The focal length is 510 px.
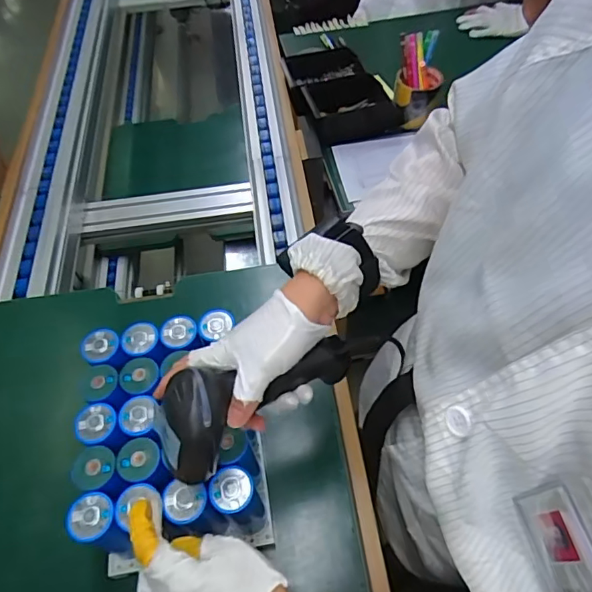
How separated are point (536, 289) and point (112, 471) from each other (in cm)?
38.1

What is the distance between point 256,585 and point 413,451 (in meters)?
0.157

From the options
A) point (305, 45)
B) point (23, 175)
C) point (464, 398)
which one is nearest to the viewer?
point (464, 398)

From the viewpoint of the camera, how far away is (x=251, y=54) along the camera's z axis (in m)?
0.874

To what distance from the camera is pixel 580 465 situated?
25.5 centimetres

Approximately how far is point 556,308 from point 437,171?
0.212 m

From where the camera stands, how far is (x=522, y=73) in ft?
0.987

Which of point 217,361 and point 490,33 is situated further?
point 490,33

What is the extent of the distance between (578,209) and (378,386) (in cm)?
50.1

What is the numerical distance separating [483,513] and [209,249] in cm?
88.6

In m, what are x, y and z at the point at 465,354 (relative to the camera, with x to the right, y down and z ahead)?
(0.111, 0.038, 0.335)

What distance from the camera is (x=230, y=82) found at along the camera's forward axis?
1183mm

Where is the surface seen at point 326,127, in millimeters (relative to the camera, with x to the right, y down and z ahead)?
(49, -272, 801)

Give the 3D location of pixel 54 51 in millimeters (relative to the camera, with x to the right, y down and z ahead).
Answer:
(-410, -416, 835)

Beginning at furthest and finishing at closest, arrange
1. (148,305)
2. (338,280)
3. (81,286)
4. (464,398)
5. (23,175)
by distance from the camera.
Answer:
(81,286)
(23,175)
(148,305)
(338,280)
(464,398)

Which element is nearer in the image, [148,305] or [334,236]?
[334,236]

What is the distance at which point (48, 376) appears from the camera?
669 millimetres

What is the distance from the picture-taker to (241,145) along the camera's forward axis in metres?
1.145

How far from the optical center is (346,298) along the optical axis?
41.5 centimetres

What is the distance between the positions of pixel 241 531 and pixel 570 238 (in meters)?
0.423

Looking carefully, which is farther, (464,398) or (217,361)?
(217,361)

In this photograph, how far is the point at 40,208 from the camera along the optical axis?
31.68 inches

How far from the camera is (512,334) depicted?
0.285 metres
